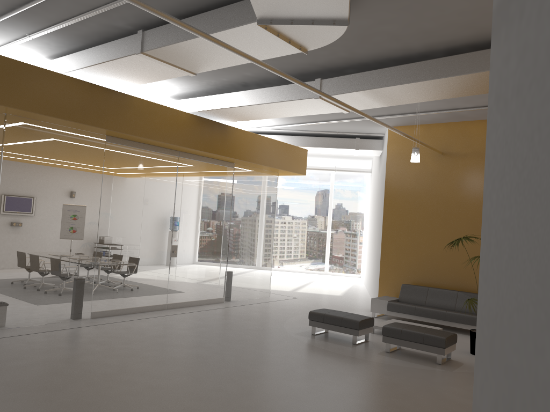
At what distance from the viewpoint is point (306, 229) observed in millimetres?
19930

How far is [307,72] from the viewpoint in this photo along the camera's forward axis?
26.5 ft

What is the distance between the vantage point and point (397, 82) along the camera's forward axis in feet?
22.9

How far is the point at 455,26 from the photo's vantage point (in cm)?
592

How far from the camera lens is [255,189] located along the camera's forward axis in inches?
470

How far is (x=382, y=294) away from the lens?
11.5 m

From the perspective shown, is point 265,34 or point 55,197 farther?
point 55,197

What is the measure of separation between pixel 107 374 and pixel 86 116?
4.19 meters

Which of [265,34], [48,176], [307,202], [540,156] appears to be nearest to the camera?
[540,156]

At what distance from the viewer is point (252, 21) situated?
209 inches

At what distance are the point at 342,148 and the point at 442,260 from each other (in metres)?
4.12

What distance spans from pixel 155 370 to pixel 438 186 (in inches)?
301

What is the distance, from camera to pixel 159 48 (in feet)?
20.7

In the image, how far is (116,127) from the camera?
8.17 meters

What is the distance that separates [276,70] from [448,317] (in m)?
6.30

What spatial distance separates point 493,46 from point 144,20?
4.59 m

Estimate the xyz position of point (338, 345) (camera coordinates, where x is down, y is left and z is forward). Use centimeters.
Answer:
(227, -103, 776)

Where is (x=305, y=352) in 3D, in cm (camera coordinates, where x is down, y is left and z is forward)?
(220, -46, 715)

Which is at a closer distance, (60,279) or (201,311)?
(60,279)

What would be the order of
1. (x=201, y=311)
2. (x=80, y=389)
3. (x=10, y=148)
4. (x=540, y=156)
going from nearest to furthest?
(x=540, y=156)
(x=80, y=389)
(x=10, y=148)
(x=201, y=311)

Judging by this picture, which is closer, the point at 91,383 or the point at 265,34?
the point at 91,383

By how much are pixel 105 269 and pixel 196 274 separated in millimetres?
2274

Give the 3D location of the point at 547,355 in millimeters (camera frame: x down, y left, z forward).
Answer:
(756, -1375, 2407)
